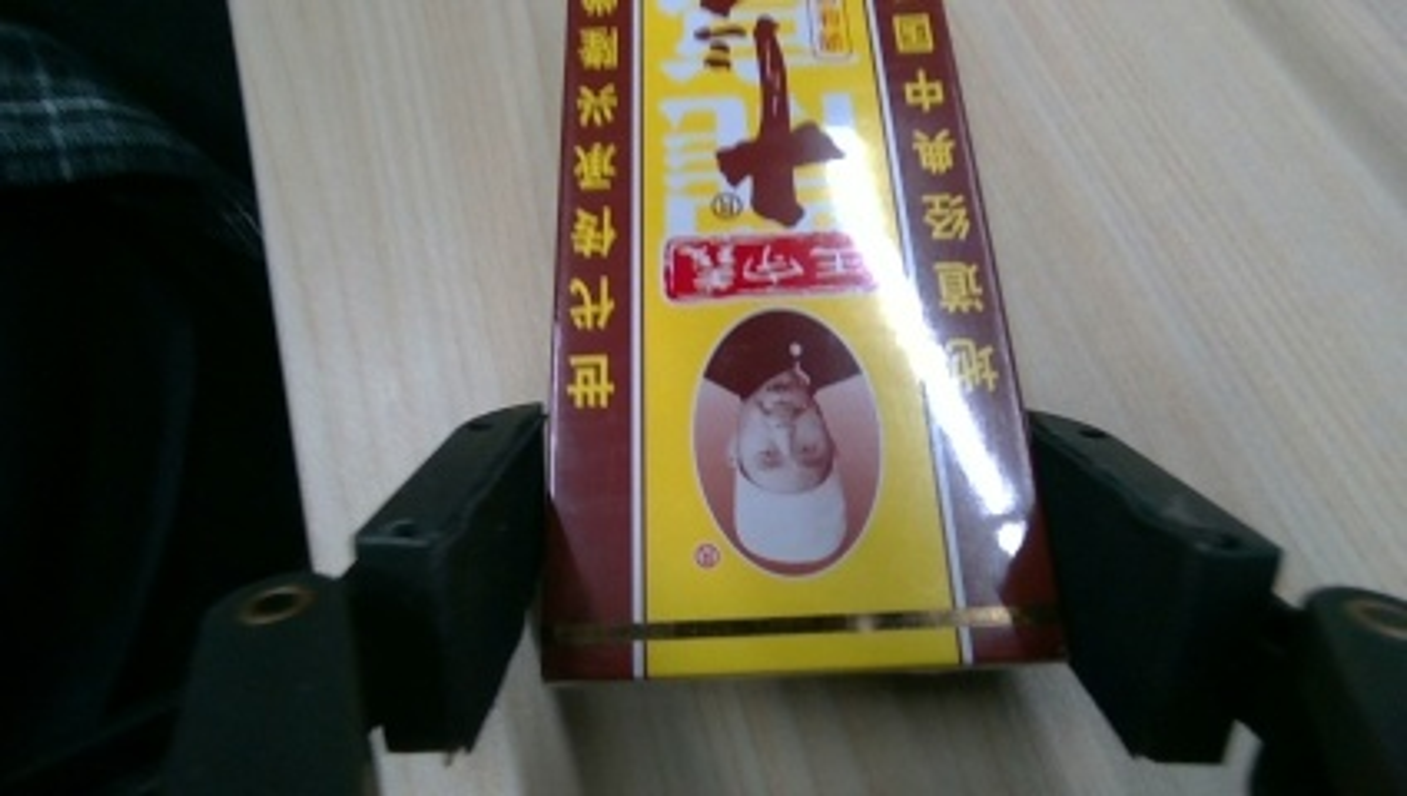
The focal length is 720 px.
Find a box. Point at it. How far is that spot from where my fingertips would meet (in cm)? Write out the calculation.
Where the fingertips would meet: at (759, 440), depth ≈ 11.2 cm
Box: at (798, 532), depth ≈ 8.0 cm
Forward = object depth − fingertip depth = 8.0 − 11.2 = -3.2 cm
Right of the fingertips ≈ 0.2 cm
Down from the fingertips ≈ 0.8 cm
Straight-line distance = √(forward² + right² + down²) = √((-3.2)² + 0.2² + 0.8²) = 3.3 cm
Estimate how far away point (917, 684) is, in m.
0.099
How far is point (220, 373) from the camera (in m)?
0.188
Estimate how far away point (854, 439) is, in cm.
8.3
